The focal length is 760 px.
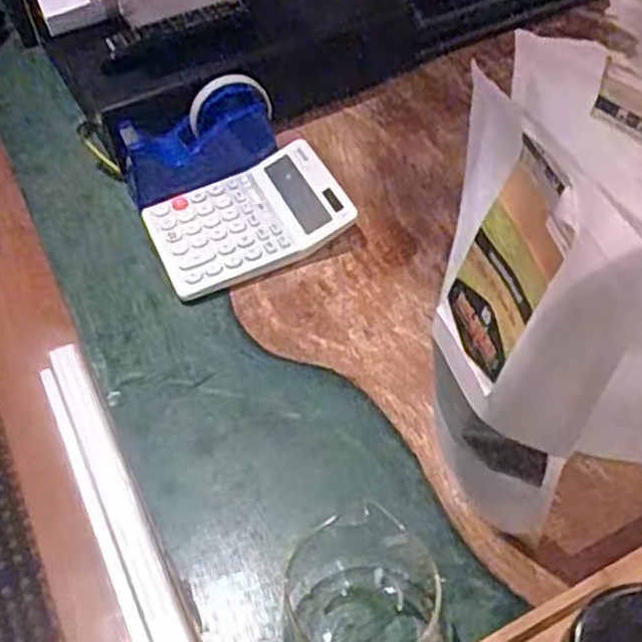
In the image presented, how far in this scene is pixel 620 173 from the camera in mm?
446

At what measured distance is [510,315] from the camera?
1.420ft

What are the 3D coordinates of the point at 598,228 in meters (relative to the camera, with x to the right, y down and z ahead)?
(0.126, -0.042, 0.353)

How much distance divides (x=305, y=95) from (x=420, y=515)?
1.966 feet

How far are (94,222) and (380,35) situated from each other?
1.436 feet

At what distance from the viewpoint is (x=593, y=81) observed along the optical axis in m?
0.44

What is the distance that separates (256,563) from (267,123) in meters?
0.48

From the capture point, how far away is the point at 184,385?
0.65 meters

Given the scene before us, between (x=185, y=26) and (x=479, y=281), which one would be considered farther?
(x=185, y=26)

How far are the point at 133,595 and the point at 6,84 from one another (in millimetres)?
768

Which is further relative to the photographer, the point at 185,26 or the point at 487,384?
the point at 185,26

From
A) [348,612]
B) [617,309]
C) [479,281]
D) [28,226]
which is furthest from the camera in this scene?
[28,226]

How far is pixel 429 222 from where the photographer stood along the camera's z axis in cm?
76.6

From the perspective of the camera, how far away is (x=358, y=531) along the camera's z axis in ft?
1.76

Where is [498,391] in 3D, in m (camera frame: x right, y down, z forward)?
(0.102, 0.041, 0.444)

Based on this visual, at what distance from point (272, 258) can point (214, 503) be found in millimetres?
254

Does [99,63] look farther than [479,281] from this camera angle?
Yes

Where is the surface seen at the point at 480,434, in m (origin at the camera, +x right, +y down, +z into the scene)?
(0.100, 0.072, 0.483)

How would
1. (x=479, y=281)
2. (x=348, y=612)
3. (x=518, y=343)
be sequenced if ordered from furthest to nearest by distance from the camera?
(x=348, y=612) > (x=479, y=281) > (x=518, y=343)

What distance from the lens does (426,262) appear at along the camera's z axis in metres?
0.73

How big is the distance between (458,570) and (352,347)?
21.7 centimetres

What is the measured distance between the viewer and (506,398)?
17.48 inches

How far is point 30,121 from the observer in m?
0.91
